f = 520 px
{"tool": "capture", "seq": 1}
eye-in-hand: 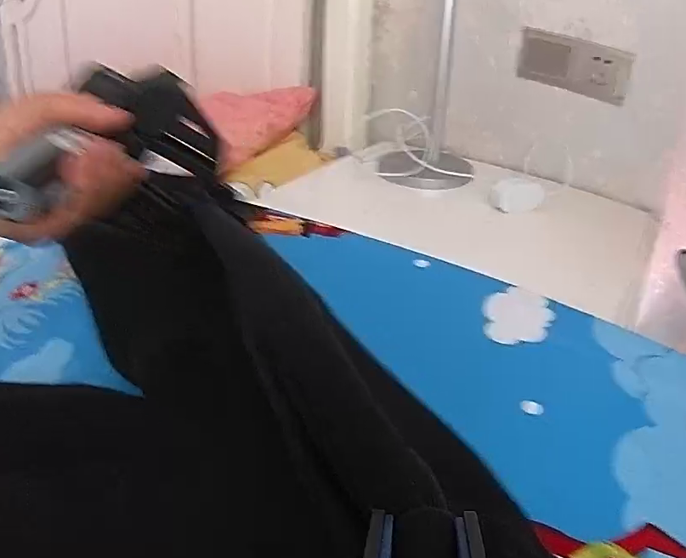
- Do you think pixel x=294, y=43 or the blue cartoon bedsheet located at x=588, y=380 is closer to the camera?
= blue cartoon bedsheet located at x=588, y=380
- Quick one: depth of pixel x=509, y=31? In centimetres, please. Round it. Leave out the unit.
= 73
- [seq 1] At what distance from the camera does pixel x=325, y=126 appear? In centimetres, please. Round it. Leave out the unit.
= 93
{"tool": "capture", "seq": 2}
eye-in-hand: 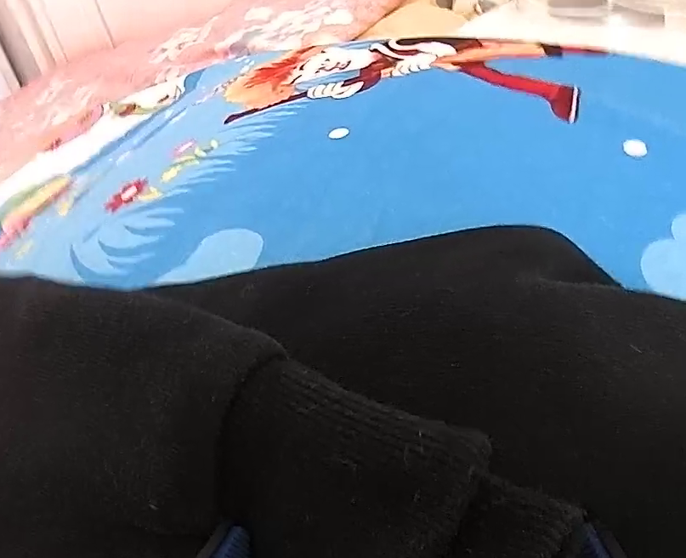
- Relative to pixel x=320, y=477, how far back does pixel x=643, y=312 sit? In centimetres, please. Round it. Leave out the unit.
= 2
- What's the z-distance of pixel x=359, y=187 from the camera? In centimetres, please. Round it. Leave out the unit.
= 26
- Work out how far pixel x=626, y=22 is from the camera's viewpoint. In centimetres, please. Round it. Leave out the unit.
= 50
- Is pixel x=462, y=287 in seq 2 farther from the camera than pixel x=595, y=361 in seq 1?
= no
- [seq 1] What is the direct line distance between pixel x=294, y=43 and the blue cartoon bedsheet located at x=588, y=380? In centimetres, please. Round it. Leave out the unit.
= 81
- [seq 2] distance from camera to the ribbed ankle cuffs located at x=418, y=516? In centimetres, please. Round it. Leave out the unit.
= 8
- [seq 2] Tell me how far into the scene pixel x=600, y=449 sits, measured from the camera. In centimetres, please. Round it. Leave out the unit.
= 9
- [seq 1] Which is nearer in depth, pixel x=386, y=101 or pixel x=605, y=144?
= pixel x=605, y=144
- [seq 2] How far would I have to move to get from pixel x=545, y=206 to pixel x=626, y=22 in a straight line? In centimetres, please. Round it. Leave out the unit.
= 46
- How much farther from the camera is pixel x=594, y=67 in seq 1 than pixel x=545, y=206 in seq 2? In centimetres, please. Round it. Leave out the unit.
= 46
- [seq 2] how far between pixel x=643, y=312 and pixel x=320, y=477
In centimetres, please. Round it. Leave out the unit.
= 9
